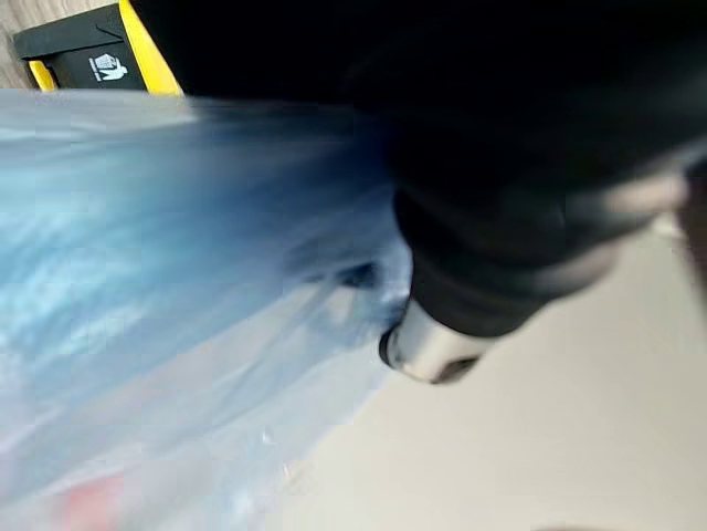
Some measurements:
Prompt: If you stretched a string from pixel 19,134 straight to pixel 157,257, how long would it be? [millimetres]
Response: 52

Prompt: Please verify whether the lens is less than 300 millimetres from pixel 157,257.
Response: Yes.

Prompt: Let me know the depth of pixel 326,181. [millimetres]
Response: 107

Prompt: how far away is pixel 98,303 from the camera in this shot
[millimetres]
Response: 129

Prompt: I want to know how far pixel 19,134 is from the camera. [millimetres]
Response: 104

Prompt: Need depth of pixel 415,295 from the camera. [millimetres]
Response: 104

